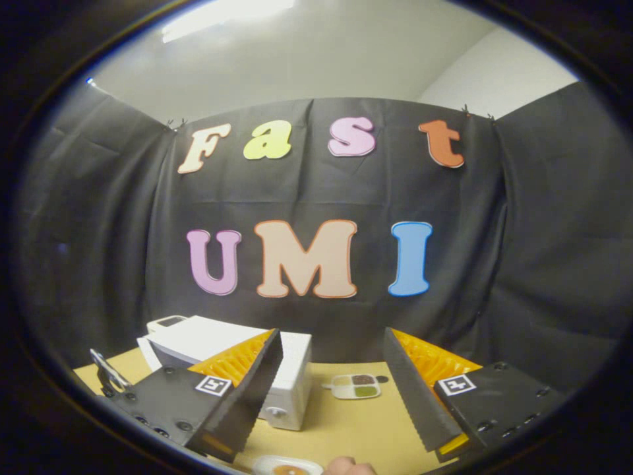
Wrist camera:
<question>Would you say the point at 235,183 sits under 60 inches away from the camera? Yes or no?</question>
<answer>Yes</answer>
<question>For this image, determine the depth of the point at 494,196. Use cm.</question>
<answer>64.6</answer>
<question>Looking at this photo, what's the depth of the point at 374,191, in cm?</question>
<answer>74.1</answer>
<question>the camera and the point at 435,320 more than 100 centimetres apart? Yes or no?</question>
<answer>No</answer>
